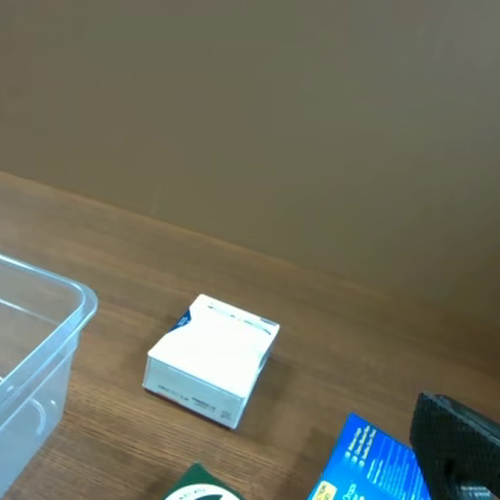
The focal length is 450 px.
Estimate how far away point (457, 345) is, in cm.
53.3
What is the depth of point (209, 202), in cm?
62.2
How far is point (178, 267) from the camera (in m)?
0.540
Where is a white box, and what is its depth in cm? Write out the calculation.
Position in the image: (207, 359)
Opposite edges: (164, 335), (256, 377)
Size in pixels = sqrt((256 - 164)^2 + (377 - 335)^2) = 101 px
Real size ≈ 7.9 cm
Depth = focal length * real size / size in pixels = 450 * 7.9 / 101 = 35.2 cm
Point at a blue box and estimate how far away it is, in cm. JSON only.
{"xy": [371, 472], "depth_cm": 28.6}
